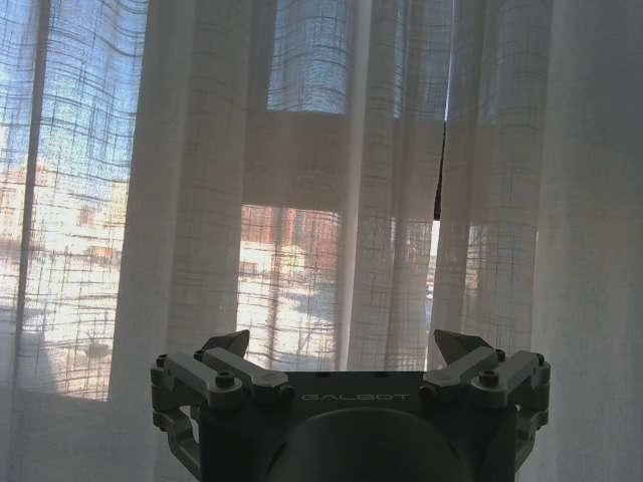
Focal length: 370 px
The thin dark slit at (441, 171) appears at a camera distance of 41.6 inches.
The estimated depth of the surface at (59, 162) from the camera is 41.4 inches.
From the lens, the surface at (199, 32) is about 39.3 inches away.
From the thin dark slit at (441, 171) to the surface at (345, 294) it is 17.9 inches.
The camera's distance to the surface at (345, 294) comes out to 40.3 inches.
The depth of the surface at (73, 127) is 41.6 inches.
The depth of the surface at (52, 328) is 40.8 inches.
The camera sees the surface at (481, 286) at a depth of 36.8 inches.
